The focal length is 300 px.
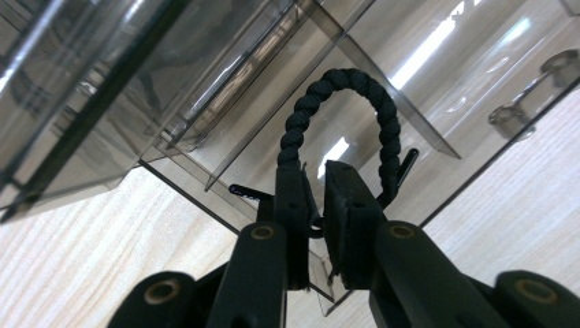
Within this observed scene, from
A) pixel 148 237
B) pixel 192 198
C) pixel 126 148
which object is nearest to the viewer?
pixel 126 148

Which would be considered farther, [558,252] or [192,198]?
[558,252]

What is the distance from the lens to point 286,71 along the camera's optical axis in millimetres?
149

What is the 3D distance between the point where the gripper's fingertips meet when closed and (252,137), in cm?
5.5

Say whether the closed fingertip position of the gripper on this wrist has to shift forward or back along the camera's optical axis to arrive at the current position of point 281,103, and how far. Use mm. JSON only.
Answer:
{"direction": "forward", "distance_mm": 38}

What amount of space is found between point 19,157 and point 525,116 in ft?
0.504

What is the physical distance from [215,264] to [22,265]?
0.379 feet

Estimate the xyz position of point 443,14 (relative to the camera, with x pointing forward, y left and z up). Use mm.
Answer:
(141, -73, 72)

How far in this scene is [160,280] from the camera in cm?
5.9

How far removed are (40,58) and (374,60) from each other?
132 mm

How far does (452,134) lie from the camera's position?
150mm

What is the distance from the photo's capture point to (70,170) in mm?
58

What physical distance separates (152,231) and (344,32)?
0.148 meters

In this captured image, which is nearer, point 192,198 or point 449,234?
point 192,198

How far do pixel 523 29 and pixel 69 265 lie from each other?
27.3 centimetres

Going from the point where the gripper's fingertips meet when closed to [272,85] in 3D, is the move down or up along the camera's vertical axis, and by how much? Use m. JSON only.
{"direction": "up", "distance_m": 0.047}

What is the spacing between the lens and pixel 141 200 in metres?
0.164

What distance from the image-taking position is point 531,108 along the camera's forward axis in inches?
4.52

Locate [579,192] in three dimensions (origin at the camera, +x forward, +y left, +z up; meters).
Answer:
(0.152, -0.149, -0.014)

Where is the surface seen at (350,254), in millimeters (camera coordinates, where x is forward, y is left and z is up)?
(77, -16, -24)

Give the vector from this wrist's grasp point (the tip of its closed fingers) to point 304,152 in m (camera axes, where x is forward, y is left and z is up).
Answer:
(0.042, 0.002, 0.014)

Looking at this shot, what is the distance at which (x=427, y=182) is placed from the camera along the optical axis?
0.508 ft

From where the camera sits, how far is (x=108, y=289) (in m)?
0.174

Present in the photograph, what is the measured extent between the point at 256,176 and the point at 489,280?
0.141m

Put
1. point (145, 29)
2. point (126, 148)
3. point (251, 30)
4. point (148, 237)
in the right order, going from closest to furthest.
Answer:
point (145, 29)
point (126, 148)
point (251, 30)
point (148, 237)

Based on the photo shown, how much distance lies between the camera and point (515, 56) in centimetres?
14.2

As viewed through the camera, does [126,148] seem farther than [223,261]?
No
